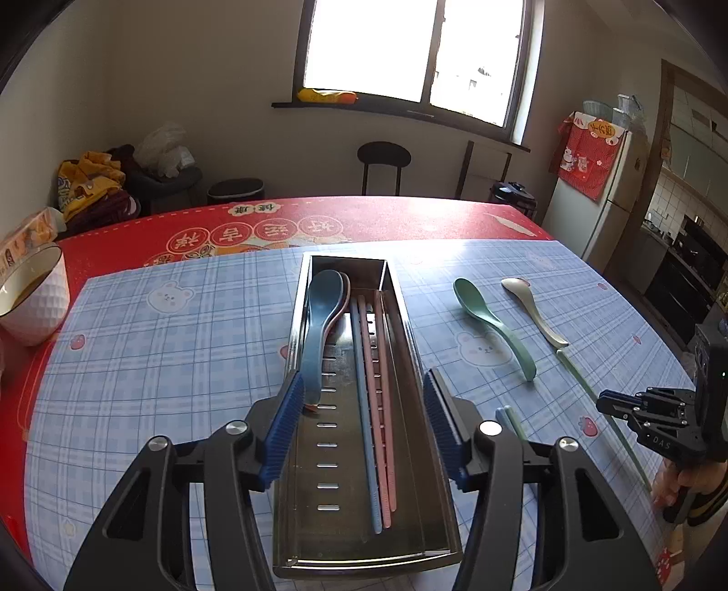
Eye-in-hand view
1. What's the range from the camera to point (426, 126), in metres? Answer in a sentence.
Point (426, 126) sits 1.185 m from the camera.
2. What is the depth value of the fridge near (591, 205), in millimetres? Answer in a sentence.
From where the picture was taken, the fridge near (591, 205) is about 1254 mm away.
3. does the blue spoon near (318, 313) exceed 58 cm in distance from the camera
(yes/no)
No
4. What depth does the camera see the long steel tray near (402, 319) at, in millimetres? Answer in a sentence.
Seen from the camera, the long steel tray near (402, 319) lies at a depth of 234 mm.
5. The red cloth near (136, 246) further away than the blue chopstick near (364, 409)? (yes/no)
Yes
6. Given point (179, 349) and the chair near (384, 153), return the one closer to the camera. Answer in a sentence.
Between point (179, 349) and the chair near (384, 153), the one more in the foreground is point (179, 349).
